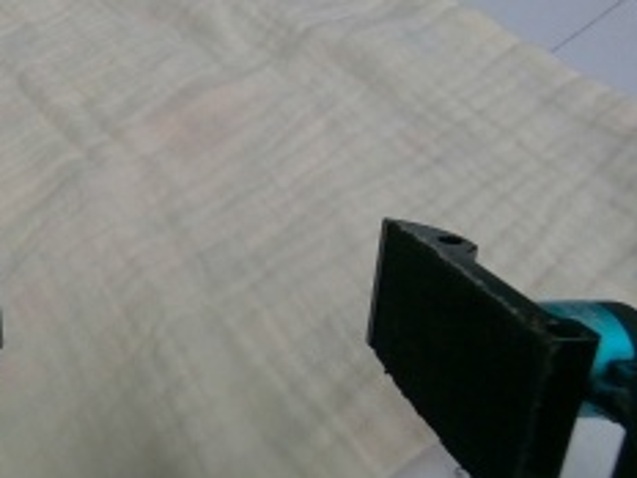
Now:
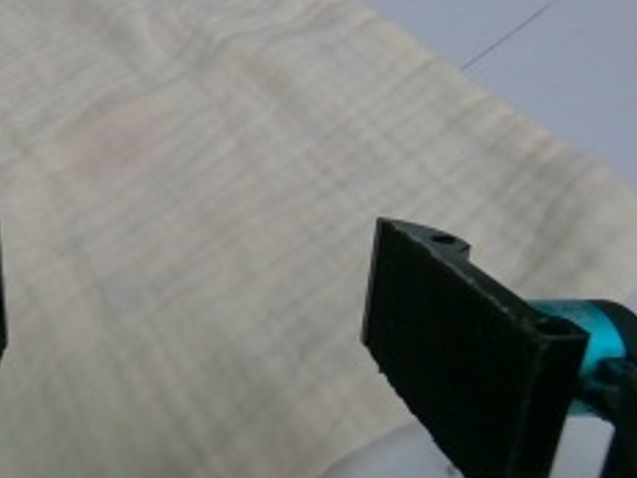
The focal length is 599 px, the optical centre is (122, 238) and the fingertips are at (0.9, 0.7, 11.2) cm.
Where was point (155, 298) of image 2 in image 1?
[257, 268]
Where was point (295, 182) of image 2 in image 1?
[390, 159]
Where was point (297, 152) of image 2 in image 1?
[390, 131]
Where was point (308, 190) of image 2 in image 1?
[405, 166]
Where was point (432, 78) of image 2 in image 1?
[522, 60]
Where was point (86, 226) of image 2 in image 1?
[182, 202]
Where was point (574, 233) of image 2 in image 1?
out of view
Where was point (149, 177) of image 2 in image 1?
[242, 156]
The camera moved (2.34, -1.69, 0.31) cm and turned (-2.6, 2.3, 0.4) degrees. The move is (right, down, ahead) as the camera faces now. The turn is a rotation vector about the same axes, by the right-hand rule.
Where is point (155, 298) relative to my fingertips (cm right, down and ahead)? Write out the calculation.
Match in image 1: (257, 268)
Lens distortion: small
With the camera's turn undone = (257, 268) rotated by (2.6, -2.3, -0.4) degrees = (232, 240)
Shift in x = 232 - 155 = 77 px
Pixels from centre = 232 - 122 = 110 px
Depth = (focal length * move right - pixels from centre * move ahead) / shift = (599 * 2.34 - 110 * 0.31) / 77 = (1401.66 - 34.1) / 77 = 1367.56 / 77 = 17.8 cm
Right of the camera = (x - centre x) * depth / focal length = (155 - 122) * 17.8 / 599 = 1.0 cm
Down from the camera = (y - centre y) * depth / focal length = (298 - 238) * 17.8 / 599 = 1.8 cm
From the fingertips = (right, down, depth) - fingertips = (1.0, 1.8, 17.8) - (0.9, 0.7, 11.2) = (0.1, 1.1, 6.6) cm
Between the fingers? no
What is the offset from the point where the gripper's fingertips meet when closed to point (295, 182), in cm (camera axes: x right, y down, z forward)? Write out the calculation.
Match in image 1: (390, 159)
Lens distortion: small
With the camera's turn undone = (390, 159) rotated by (2.6, -2.3, -0.4) degrees = (363, 131)
Shift in x = 363 - 295 = 68 px
Pixels from centre = 363 - 122 = 241 px
Depth = (focal length * move right - pixels from centre * move ahead) / shift = (599 * 2.34 - 241 * 0.31) / 68 = (1401.66 - 74.71) / 68 = 1326.95 / 68 = 19.5 cm
Right of the camera = (x - centre x) * depth / focal length = (295 - 122) * 19.5 / 599 = 5.6 cm
Down from the camera = (y - centre y) * depth / focal length = (182 - 238) * 19.5 / 599 = -1.8 cm
From the fingertips = (right, down, depth) - fingertips = (5.6, -1.8, 19.5) - (0.9, 0.7, 11.2) = (4.7, -2.5, 8.3) cm
Between the fingers? no
